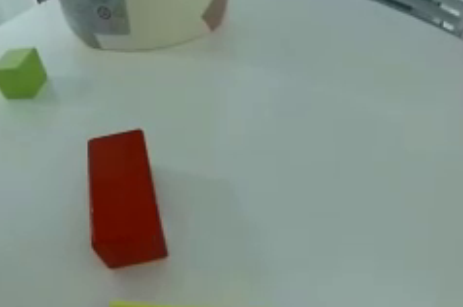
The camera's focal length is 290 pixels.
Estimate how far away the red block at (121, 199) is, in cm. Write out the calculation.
Actual size ≈ 2.9 cm
Edge pixels: (90, 206), (155, 193)
Size in the image = √((155 - 90)² + (206 - 193)²) = 66 px
Depth = focal length · actual size / size in the image = 290 · 2.9 / 66 = 12.7 cm
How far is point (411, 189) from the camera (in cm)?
15.4
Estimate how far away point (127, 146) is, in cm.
14.4
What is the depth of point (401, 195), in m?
0.15
